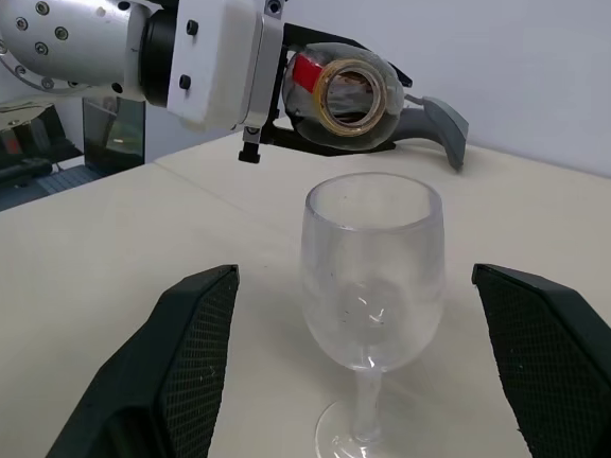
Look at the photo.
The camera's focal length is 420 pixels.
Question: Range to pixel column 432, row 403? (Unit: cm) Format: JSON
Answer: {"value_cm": 26.4}

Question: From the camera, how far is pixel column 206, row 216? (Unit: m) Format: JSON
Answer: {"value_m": 0.493}

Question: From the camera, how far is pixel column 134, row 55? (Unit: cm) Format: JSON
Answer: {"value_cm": 20.0}

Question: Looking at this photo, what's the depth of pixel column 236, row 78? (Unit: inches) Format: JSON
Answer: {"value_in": 6.6}

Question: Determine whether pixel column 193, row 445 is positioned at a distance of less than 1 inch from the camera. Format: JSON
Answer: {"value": false}

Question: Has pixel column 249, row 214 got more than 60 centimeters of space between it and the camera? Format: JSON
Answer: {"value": false}

